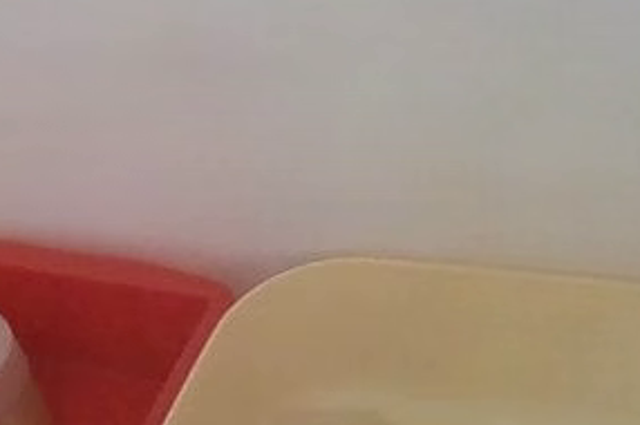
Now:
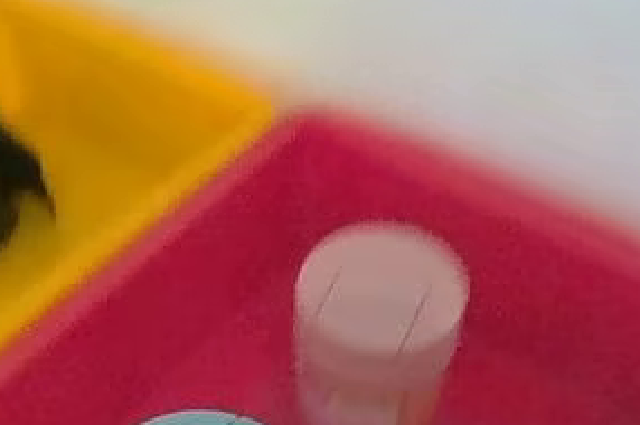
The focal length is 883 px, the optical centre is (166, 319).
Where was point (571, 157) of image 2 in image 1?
[100, 217]
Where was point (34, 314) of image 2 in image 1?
out of view
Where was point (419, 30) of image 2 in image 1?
out of view
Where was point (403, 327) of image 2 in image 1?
out of view
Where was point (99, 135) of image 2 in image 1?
out of view
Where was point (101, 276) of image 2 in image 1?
out of view
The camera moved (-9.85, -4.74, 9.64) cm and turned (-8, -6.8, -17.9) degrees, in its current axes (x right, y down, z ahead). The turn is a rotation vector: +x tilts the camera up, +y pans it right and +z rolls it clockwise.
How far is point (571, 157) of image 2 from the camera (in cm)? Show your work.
Same point in image 1: (100, 217)
Lens distortion: small
Without the rotation = (100, 217) rotated by (8, 6.8, 17.9) degrees = (258, 92)
Shift in x = 258 - 571 = -313 px
Pixels from centre = 258 - 166 = 92 px
Depth = (focal length * move right - pixels from centre * move ahead) / shift = (883 * (-9.85) - 92 * 9.64) / (-313) = (-8697.55 - 886.88) / (-313) = -9584.43 / (-313) = 30.6 cm
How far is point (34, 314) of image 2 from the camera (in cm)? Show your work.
Same point in image 1: out of view, so can't triangulate
Depth by eye ~ 28.4 cm
